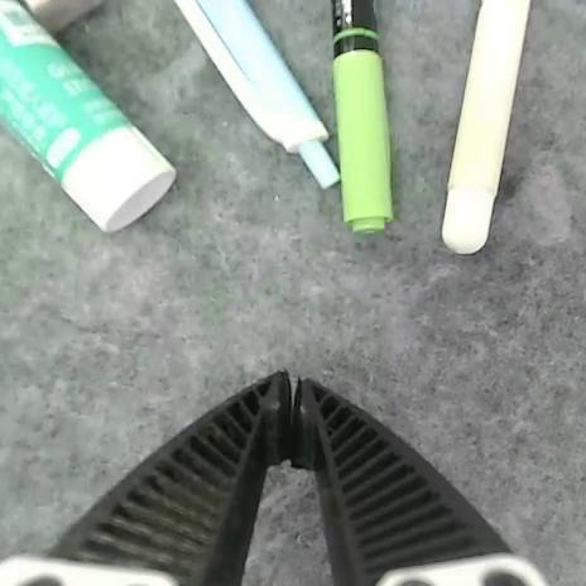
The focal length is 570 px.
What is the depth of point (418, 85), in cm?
14.6
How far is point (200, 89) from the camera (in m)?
0.136
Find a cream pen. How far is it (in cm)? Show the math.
Location: (486, 114)
Endpoints: (458, 120), (508, 129)
Size in the image = √((508 − 458)² + (129 − 120)²) = 51 px
Physical size ≈ 1.3 cm
Distance from the camera = focal length × physical size ÷ size in the image = 570 × 1.3 ÷ 51 = 14.5 cm
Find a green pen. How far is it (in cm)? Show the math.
Location: (360, 126)
Endpoints: (336, 117), (386, 113)
Size in the image = √((386 − 336)² + (117 − 113)²) = 50 px
Physical size ≈ 1.2 cm
Distance from the camera = focal length × physical size ÷ size in the image = 570 × 1.2 ÷ 50 = 13.7 cm
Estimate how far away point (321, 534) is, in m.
0.135
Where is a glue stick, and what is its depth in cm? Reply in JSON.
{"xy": [46, 109], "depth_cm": 11.3}
